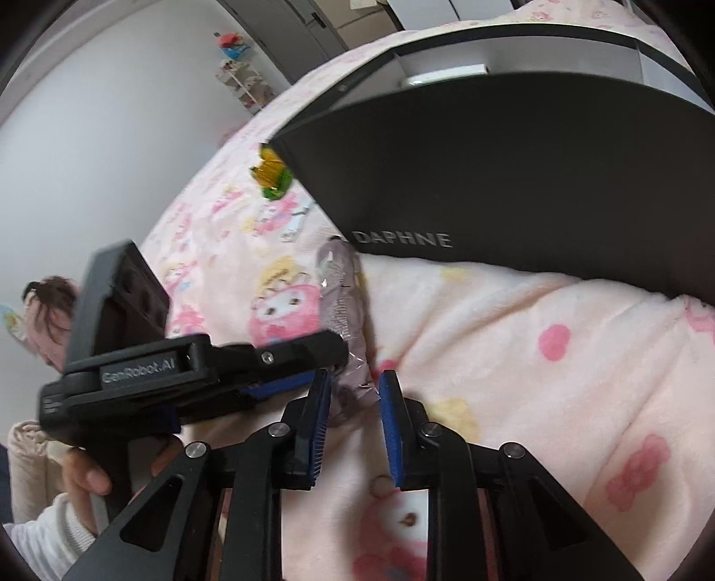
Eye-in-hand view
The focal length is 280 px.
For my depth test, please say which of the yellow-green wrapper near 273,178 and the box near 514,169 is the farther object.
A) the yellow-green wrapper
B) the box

A

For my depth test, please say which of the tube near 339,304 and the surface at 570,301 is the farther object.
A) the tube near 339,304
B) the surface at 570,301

A

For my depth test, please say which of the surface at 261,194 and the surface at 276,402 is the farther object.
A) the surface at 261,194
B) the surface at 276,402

A

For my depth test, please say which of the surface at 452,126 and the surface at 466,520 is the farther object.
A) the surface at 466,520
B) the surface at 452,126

B

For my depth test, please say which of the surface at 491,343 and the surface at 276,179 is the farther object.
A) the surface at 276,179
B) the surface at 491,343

A

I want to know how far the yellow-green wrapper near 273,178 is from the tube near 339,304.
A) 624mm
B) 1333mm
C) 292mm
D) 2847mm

C

